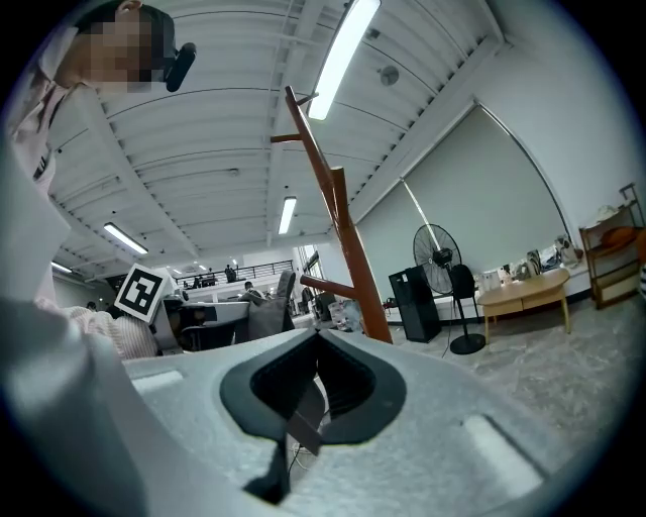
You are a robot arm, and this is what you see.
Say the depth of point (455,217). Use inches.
69.0 in

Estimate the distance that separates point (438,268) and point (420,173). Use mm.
1675 mm

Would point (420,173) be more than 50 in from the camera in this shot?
yes

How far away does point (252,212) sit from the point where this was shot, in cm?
281.4 cm

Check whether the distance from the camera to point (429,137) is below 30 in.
no

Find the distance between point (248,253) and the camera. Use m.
3.823 m

